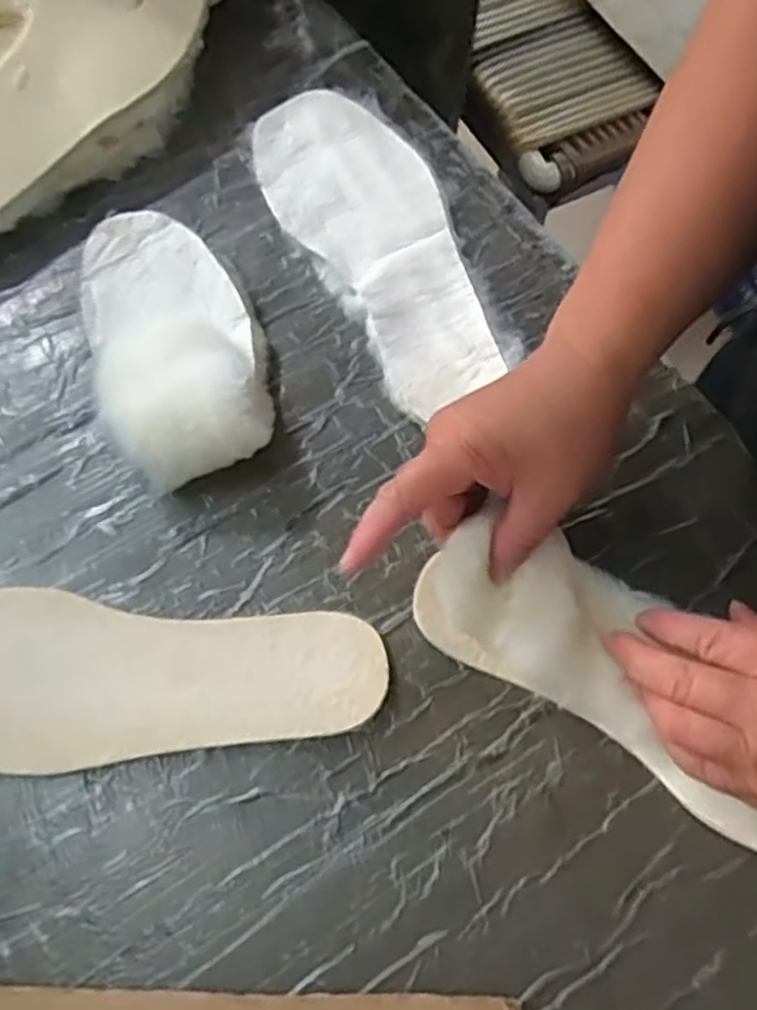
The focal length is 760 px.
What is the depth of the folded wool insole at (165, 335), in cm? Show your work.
Endpoints: (147, 210), (190, 483)
Real size ≈ 15.9 cm
Size in pixels = sqrt((190 - 147)^2 + (483 - 210)^2) = 276 px
Depth = focal length * real size / size in pixels = 760 * 15.9 / 276 = 43.8 cm
